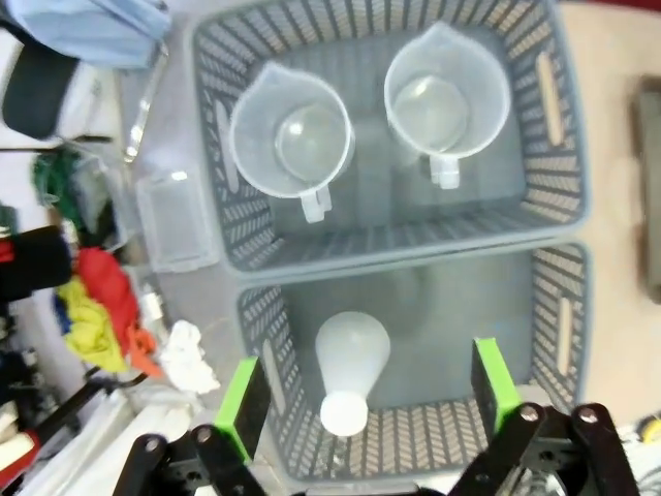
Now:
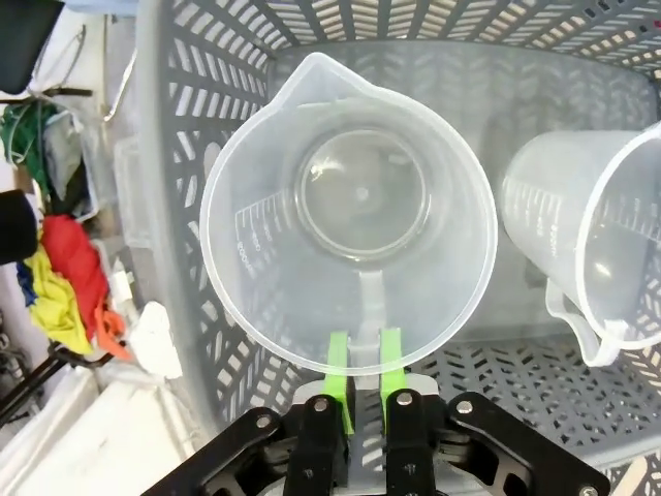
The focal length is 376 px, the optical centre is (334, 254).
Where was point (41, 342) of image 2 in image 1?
[76, 374]
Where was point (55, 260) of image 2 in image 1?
[88, 287]
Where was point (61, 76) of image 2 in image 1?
[82, 127]
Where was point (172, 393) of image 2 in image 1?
[205, 407]
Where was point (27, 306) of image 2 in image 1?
[62, 336]
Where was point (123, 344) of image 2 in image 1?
[155, 363]
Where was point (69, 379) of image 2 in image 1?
[105, 407]
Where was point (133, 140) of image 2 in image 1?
[152, 177]
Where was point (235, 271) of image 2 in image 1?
[230, 142]
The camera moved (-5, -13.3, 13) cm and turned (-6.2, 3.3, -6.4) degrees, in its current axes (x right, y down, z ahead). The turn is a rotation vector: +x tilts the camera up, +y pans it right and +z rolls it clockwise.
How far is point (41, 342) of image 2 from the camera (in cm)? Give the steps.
Same point in image 1: (76, 374)
Lens distortion: too large to triangulate
Estimated depth ~ 145.7 cm
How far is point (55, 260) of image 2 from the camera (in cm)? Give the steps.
Same point in image 1: (88, 287)
Lens distortion: too large to triangulate
Estimated depth ~ 103.6 cm
